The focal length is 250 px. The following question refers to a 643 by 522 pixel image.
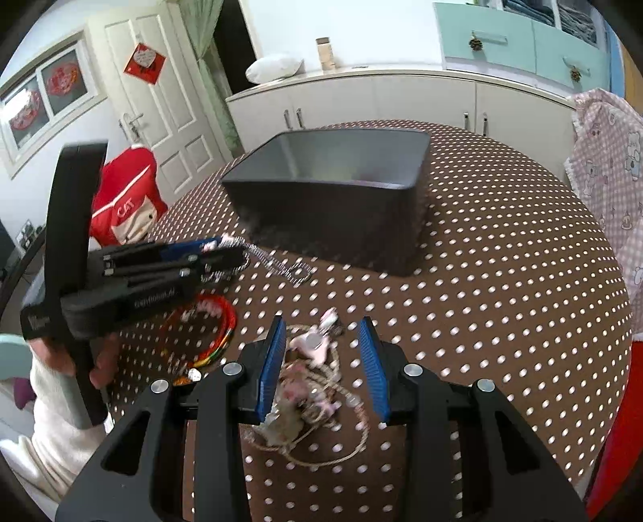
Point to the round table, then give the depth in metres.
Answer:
(502,281), 0.134 metres

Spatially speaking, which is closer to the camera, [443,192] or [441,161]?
[443,192]

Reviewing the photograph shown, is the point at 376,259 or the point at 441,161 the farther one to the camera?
the point at 441,161

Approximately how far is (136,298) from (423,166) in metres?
0.173

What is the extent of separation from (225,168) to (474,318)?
15.80 inches

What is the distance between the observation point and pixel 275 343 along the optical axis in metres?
0.093

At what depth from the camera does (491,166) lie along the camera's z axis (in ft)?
0.746

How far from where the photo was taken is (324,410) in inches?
4.08

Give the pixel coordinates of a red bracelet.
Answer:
[209,329]

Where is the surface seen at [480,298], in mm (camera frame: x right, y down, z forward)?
(100, 23, 131)

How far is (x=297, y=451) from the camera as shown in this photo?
3.87 inches

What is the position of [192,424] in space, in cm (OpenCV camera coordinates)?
(-7.9, 10.0, 11.3)

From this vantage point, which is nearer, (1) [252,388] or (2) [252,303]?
(1) [252,388]

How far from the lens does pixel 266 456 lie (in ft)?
0.321

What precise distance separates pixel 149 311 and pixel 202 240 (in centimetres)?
10.6

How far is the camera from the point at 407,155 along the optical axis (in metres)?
0.180

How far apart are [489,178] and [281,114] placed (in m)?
1.024

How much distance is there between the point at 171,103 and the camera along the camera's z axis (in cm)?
135.9

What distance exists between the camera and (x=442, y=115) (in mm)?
683
